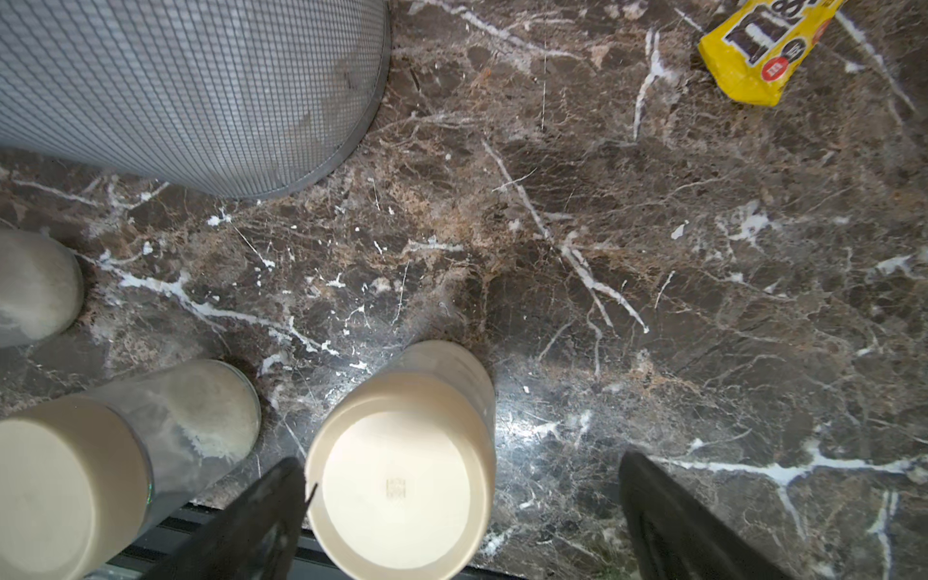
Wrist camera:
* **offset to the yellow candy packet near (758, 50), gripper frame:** Right: 18.3 centimeters; up: 12.2 centimeters; forward: 18.3 centimeters
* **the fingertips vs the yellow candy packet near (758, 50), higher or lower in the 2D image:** Lower
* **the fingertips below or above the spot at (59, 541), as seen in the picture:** Above
